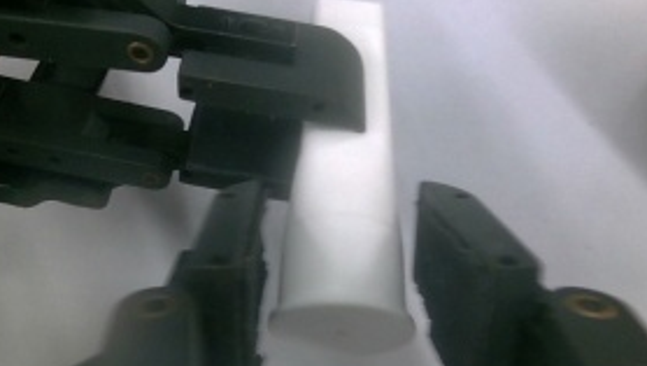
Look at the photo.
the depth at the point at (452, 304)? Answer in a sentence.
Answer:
The point at (452, 304) lies at roughly 79 mm from the camera.
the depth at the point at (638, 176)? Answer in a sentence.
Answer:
The point at (638, 176) lies at roughly 162 mm from the camera.
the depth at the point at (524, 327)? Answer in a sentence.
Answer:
The point at (524, 327) lies at roughly 71 mm from the camera.
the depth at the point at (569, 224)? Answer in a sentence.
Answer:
The point at (569, 224) lies at roughly 160 mm from the camera.
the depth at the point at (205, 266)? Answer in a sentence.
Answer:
The point at (205, 266) lies at roughly 70 mm from the camera.
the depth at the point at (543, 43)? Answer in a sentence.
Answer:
The point at (543, 43) lies at roughly 183 mm from the camera.
